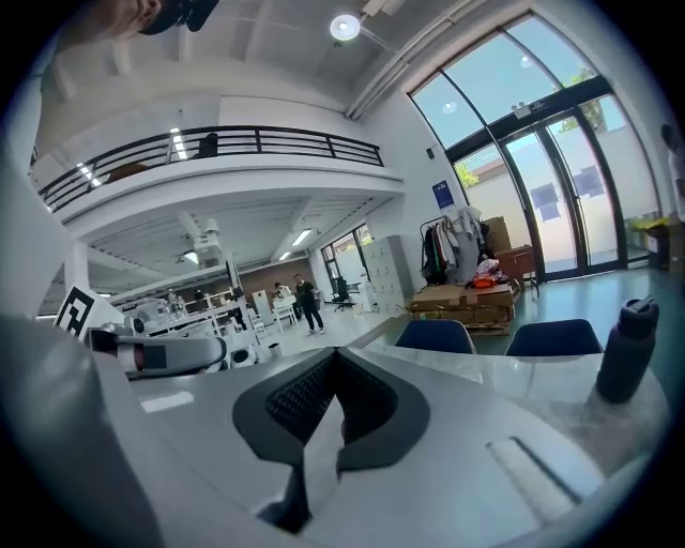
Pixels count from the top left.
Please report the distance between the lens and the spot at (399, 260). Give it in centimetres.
Measured from the camera, the spot at (399, 260) is 331.8 centimetres away.
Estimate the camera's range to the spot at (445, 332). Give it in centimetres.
From the lens, the spot at (445, 332) is about 61.9 centimetres away.
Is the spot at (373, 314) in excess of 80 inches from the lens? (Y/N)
Y
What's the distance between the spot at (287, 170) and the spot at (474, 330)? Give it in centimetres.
The distance from the spot at (287, 170) to the spot at (474, 330) is 294.4 centimetres.
